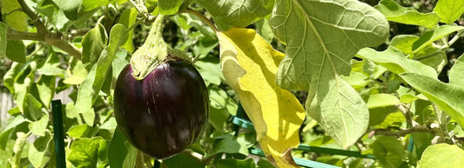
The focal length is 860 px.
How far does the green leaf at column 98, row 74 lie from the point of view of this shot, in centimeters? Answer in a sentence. Along the camera's viewing axis, the green leaf at column 98, row 74 is 90.8 centimeters out.
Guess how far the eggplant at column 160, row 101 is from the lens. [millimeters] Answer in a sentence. The eggplant at column 160, row 101 appears at a camera distance of 948 millimeters.
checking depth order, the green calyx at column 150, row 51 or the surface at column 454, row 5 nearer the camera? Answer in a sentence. Checking the green calyx at column 150, row 51 against the surface at column 454, row 5, the one with less depth is the green calyx at column 150, row 51.
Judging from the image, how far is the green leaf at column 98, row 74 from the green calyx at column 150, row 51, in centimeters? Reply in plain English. Straight-line distance, the green leaf at column 98, row 74 to the green calyx at column 150, row 51: 8.5 centimeters.
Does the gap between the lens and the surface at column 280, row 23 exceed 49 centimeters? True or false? true
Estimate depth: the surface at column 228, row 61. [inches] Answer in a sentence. The surface at column 228, row 61 has a depth from the camera of 36.1 inches.
